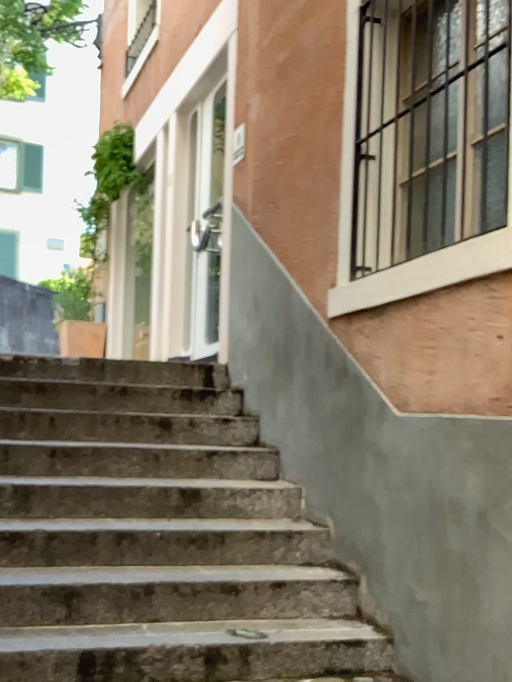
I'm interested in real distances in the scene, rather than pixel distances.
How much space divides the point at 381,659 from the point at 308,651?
0.27 meters

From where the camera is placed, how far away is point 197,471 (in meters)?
4.30

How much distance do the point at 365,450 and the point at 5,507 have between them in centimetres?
159

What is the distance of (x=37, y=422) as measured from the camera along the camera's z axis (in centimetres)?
447

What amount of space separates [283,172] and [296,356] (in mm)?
1041

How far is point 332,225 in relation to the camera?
404 cm

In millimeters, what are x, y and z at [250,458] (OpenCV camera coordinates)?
(-25, 607, 4502)

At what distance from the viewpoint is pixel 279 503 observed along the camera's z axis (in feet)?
13.6

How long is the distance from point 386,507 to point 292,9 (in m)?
2.78

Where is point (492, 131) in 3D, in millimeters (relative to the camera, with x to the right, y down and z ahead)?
(834, -736, 3230)

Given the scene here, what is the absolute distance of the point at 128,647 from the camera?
299 cm

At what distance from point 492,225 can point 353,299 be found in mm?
755

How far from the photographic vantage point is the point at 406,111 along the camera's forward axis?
11.6ft

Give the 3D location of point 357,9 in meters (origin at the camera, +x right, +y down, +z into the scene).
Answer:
(0.43, -1.43, 3.96)

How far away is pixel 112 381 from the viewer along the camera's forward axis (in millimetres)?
4944

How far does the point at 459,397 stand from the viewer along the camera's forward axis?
2993 mm

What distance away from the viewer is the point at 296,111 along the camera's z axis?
15.2ft
